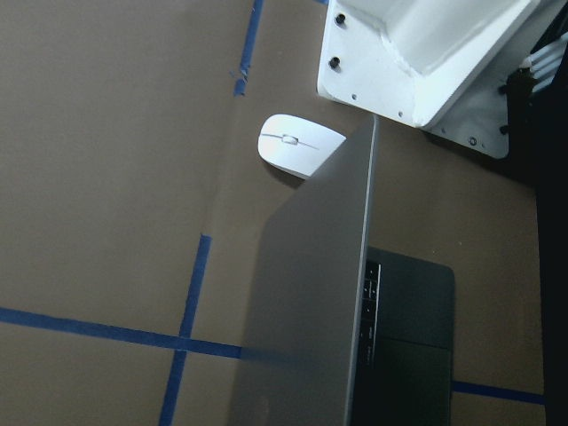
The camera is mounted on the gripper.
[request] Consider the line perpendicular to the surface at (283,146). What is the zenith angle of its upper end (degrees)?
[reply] Approximately 7°.
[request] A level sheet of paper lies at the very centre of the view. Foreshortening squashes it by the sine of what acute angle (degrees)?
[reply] Approximately 65°.
